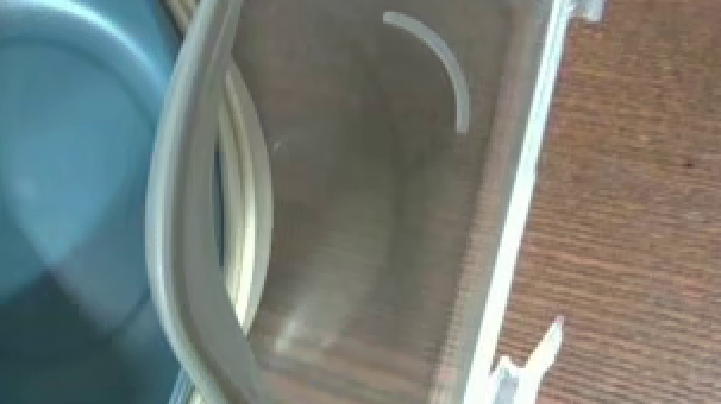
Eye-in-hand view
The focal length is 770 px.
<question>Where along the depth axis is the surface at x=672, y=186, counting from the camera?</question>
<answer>207 millimeters</answer>
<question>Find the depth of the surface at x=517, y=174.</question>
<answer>211 millimeters</answer>
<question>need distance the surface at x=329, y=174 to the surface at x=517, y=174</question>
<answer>51 millimeters</answer>
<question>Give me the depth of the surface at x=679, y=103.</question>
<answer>205 millimeters</answer>
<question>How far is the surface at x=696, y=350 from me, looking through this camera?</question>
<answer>208 millimeters</answer>
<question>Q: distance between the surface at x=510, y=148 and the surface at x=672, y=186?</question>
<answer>39 millimeters</answer>
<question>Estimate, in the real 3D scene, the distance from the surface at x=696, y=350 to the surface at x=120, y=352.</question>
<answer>147 millimeters</answer>
